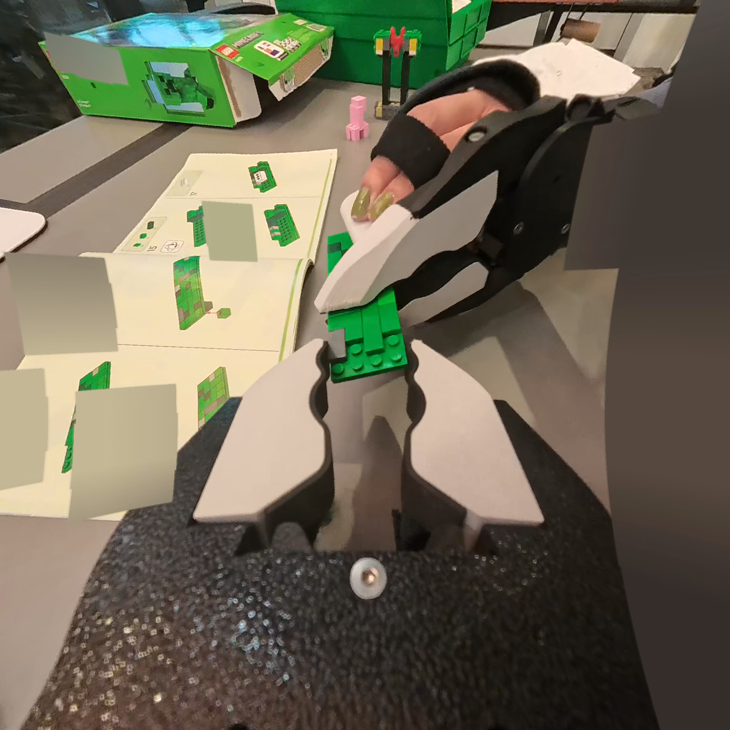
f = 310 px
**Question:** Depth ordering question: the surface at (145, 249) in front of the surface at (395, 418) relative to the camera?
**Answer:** no

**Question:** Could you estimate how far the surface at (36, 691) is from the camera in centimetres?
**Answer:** Roughly 11.6 centimetres.

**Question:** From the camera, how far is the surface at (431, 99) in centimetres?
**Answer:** 15.5 centimetres or so.

